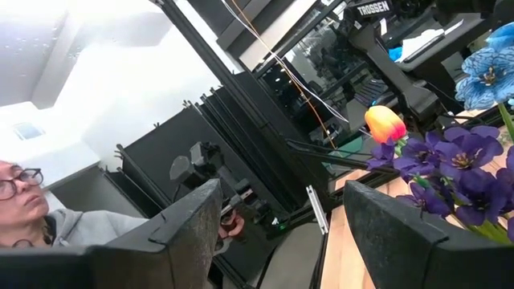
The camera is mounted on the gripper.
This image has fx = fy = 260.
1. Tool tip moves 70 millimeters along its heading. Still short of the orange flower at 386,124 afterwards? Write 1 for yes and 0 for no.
1
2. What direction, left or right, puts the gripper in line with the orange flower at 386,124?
right
